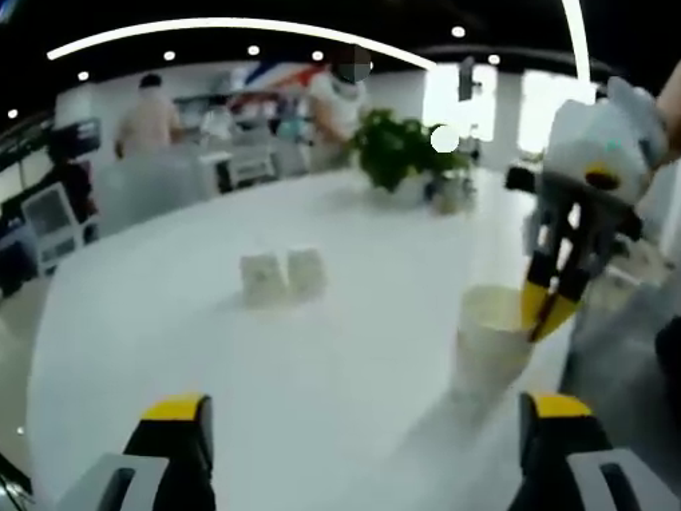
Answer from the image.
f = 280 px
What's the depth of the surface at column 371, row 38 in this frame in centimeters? 424.2 centimetres
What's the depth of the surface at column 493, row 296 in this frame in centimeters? 22.3 centimetres
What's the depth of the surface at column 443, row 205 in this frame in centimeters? 82.3 centimetres
